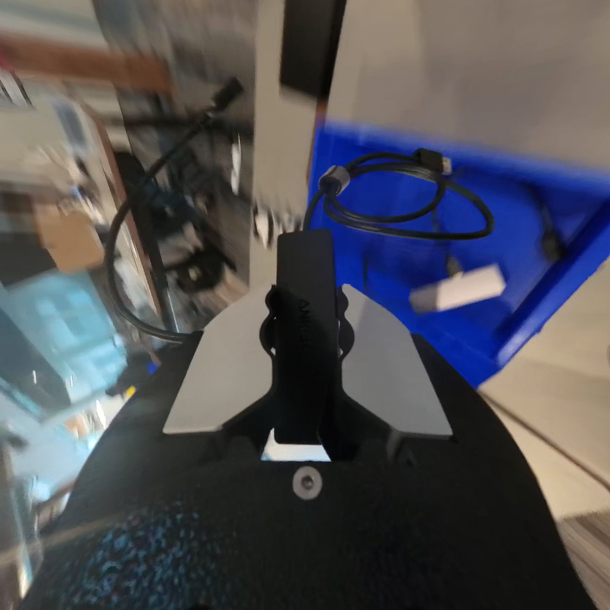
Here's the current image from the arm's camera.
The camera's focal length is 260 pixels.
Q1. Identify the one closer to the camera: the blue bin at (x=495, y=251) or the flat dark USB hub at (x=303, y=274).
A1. The flat dark USB hub.

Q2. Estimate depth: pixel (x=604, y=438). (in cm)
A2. 29.6 cm.

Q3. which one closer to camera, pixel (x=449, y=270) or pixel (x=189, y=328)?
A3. Pixel (x=449, y=270).

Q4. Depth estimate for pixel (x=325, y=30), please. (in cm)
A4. 34.0 cm.

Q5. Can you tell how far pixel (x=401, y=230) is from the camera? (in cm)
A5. 17.0 cm.

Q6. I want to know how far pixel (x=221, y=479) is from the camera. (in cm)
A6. 5.0 cm.

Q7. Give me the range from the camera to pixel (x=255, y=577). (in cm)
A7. 3.9 cm.

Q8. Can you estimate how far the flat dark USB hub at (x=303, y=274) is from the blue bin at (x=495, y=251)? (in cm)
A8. 28.5 cm.

